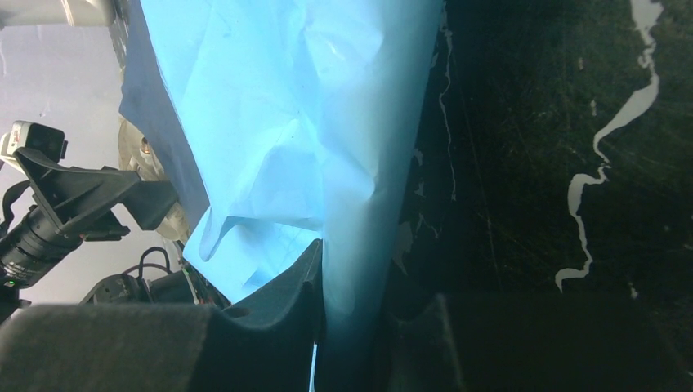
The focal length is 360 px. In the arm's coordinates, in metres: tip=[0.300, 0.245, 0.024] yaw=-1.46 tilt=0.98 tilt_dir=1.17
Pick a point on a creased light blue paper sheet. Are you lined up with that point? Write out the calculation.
Creased light blue paper sheet: pixel (294, 77)
Where the gripper would land if lowered straight down: (351, 232)
Offset right in the image ≈ -0.014 m
Offset up in the image ≈ 0.065 m
Image right, in the arm's axes = (cos(yaw), sin(yaw)) = (cos(-1.46), sin(-1.46)) = (0.111, -0.994)
Image up, in the arm's axes = (-sin(yaw), cos(yaw)) = (0.994, 0.111)
Move = offset right × image right + offset up × image up = -0.014 × (0.111, -0.994) + 0.065 × (0.994, 0.111) = (0.063, 0.021) m
New position = tip + move = (0.300, 0.245) + (0.063, 0.021) = (0.363, 0.266) m
Distance to move = √(0.063² + 0.021²) = 0.066 m
Lined up (within 0.02 m)? 0.066 ≥ 0.02, so no
